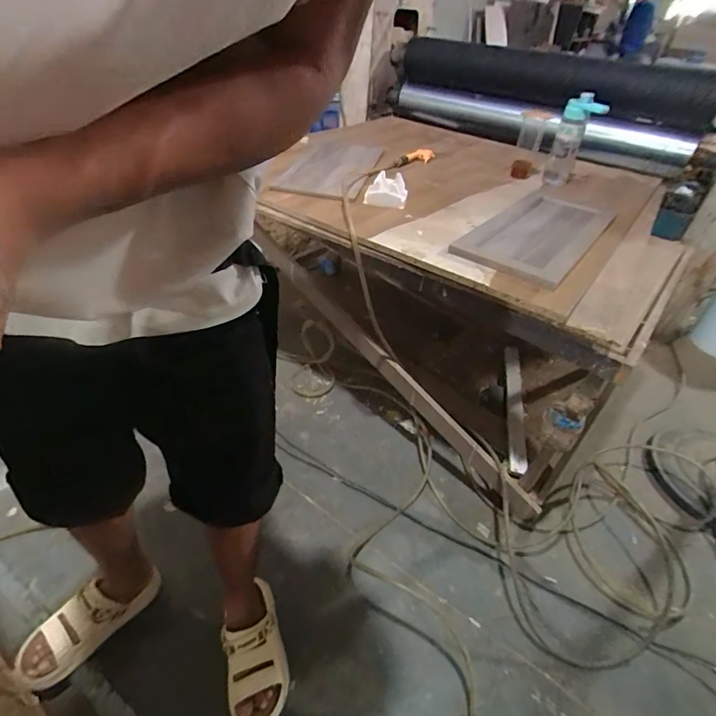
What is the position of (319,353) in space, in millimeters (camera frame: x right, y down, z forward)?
(-142, -15, 1510)

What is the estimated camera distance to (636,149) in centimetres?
161.8

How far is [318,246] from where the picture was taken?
2139 mm

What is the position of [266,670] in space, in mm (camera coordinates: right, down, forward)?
(-181, 618, 819)

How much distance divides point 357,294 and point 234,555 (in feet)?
4.735

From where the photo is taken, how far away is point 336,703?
858 millimetres

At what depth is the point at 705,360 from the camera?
1.817 metres

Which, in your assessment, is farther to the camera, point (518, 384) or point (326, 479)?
point (518, 384)

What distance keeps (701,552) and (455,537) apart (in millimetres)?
669

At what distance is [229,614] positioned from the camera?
33.71 inches

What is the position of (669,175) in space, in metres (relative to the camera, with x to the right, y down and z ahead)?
(1.099, -0.645, 1.462)

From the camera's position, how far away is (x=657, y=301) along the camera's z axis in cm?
92.2

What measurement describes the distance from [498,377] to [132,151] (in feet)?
4.264

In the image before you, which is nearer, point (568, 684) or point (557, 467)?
point (568, 684)

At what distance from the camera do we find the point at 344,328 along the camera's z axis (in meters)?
1.210

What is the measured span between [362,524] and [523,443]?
1.677ft

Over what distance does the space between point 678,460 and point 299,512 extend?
107.6cm

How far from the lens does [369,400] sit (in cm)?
141.9

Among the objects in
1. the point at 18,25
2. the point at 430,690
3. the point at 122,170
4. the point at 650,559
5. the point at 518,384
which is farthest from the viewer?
the point at 518,384

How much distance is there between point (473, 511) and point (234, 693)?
0.700m

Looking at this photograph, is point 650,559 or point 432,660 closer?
point 432,660

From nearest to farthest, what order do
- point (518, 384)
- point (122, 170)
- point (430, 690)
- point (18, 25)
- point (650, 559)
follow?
point (18, 25)
point (122, 170)
point (430, 690)
point (650, 559)
point (518, 384)

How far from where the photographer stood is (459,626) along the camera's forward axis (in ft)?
3.090
